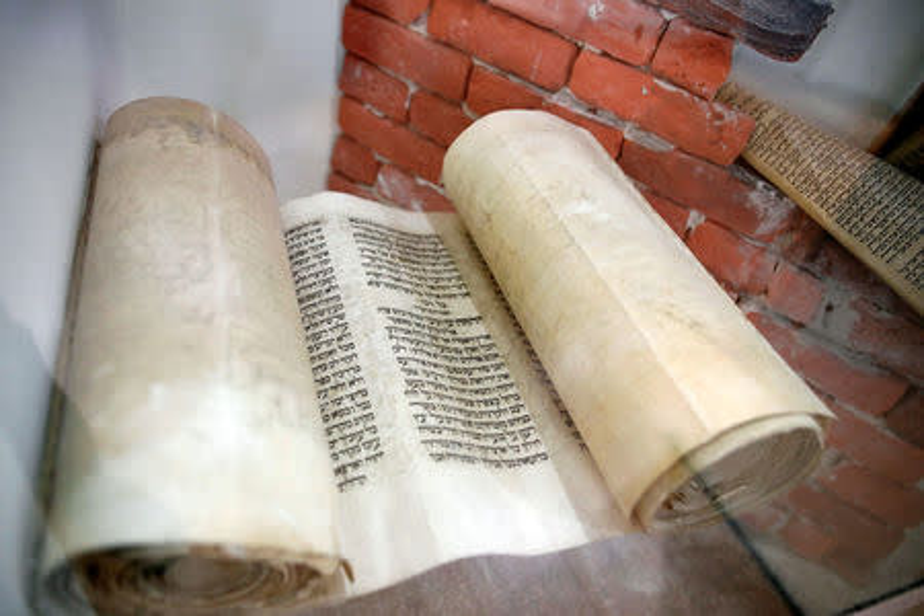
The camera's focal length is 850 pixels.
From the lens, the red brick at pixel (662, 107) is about 96.3cm away.
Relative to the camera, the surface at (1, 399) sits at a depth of 54.8cm.
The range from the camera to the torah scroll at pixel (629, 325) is 68.3cm.
